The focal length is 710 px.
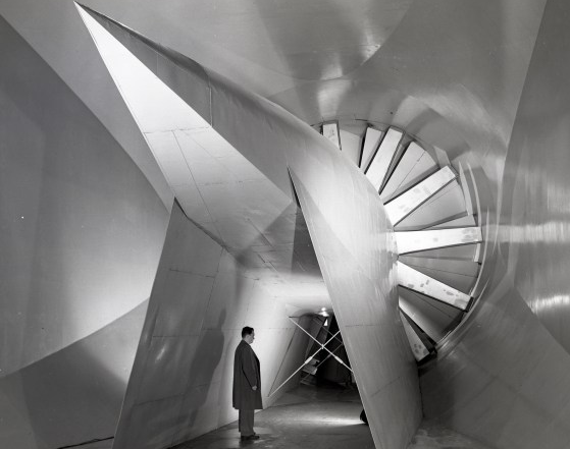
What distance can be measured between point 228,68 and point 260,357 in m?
3.80

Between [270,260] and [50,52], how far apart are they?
136 inches

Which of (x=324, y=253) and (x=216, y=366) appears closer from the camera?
(x=324, y=253)

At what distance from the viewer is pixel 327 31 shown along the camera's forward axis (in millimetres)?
8543

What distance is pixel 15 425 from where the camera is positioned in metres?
7.05

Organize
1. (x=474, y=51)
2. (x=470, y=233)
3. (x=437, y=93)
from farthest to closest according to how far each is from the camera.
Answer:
1. (x=470, y=233)
2. (x=437, y=93)
3. (x=474, y=51)

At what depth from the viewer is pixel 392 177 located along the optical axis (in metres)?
11.9

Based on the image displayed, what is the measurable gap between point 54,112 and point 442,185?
6.07 m

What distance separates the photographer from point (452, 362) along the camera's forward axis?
33.0 ft

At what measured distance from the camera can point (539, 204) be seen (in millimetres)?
6819

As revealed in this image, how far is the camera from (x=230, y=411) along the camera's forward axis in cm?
903

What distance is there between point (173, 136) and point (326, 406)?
7.63 metres

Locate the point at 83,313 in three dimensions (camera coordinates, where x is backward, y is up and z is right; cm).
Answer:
(-828, -104, -235)

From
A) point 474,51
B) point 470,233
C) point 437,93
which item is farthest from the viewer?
point 470,233

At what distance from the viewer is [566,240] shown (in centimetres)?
604

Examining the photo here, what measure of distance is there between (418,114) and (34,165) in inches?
206

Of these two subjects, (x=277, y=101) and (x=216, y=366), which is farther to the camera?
(x=277, y=101)

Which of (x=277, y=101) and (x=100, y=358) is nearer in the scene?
(x=100, y=358)

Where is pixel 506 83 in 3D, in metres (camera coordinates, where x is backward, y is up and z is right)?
(-7.32, 1.45, 2.28)

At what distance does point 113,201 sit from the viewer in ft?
29.3

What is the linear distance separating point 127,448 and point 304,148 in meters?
3.25

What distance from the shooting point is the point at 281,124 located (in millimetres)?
6625

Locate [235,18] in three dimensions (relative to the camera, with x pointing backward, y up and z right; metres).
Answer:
(-8.26, 2.37, -0.57)
